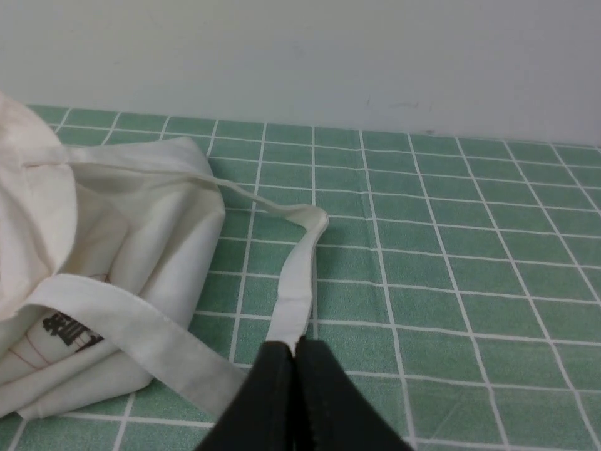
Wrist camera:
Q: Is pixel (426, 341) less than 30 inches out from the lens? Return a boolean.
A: true
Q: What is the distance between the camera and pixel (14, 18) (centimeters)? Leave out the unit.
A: 46.4
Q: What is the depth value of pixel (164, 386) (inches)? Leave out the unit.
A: 11.6
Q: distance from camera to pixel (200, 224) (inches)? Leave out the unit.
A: 15.0
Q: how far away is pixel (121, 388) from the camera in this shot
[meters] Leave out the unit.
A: 0.281
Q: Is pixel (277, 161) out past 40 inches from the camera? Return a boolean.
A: false
